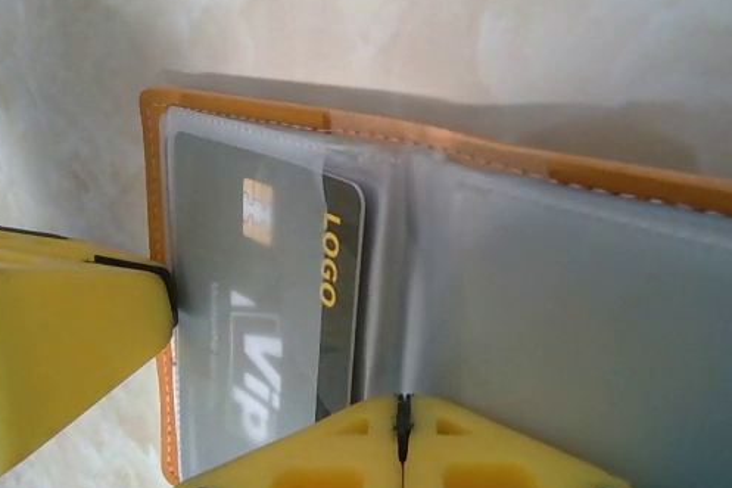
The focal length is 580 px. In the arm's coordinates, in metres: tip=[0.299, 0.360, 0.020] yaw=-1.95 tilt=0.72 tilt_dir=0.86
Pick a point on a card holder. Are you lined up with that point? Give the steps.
Card holder: pixel (613, 308)
Going straight down, the gripper lands at: (436, 405)
Offset right in the picture: about 0.031 m
Offset up in the picture: about 0.028 m
Picture right, in the arm's axes = (cos(yaw), sin(yaw)) = (cos(-1.95), sin(-1.95)) = (-0.370, -0.929)
Picture up, in the arm's axes = (-sin(yaw), cos(yaw)) = (0.929, -0.370)
Move = offset right * picture right + offset up * picture up = 0.031 * (-0.370, -0.929) + 0.028 * (0.929, -0.370) = (0.015, -0.039) m
Goal = tip + move = (0.299, 0.360) + (0.015, -0.039) = (0.314, 0.321) m
Distance to move = sqrt(0.015^2 + (-0.039)^2) = 0.042 m
Lined up (within 0.02 m)? 0.042 >= 0.02, so no
